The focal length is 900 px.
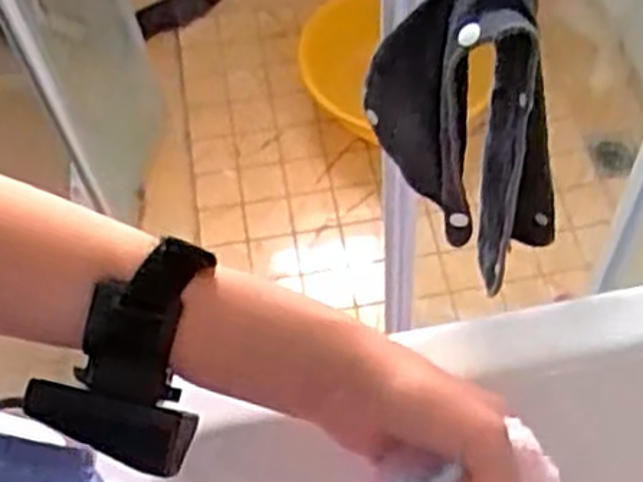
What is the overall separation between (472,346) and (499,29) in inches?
6.51

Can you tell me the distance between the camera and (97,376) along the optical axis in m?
0.406

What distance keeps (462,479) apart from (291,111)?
4.524 ft

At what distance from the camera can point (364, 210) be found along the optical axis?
5.478 ft

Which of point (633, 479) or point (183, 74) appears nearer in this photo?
point (633, 479)

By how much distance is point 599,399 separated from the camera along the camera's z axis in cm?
49.3

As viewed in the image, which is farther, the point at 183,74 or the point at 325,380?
the point at 183,74

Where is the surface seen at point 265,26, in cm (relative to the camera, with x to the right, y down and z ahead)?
(-11.1, -43.2, 183.7)

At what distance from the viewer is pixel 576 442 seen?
0.501m

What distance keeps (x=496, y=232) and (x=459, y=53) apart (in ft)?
0.544

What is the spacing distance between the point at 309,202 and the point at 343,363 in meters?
1.318

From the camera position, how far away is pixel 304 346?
1.263 ft

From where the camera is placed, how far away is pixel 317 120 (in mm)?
1643

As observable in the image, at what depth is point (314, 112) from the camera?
166.1cm

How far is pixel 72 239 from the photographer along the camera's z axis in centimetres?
39.2

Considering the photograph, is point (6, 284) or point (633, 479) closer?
point (6, 284)

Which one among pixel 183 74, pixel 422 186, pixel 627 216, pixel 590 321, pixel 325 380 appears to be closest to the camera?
pixel 325 380

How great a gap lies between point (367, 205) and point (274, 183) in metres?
0.181

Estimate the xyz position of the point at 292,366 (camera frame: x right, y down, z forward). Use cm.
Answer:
(-1.2, 5.3, 39.0)

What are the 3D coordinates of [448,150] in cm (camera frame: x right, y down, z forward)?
(7.8, -5.6, 55.1)

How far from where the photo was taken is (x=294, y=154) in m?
1.666

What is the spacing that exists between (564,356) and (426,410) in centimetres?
13.2

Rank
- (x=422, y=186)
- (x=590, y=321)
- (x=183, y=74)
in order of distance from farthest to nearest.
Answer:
1. (x=183, y=74)
2. (x=422, y=186)
3. (x=590, y=321)
